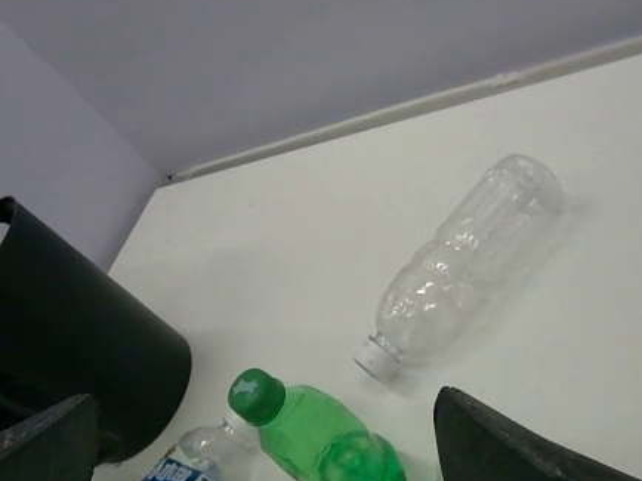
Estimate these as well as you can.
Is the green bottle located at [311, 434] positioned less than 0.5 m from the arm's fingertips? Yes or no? yes
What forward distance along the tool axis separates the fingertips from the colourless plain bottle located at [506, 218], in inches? about 10.7 in
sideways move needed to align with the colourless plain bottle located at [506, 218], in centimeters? right: 17.6 cm
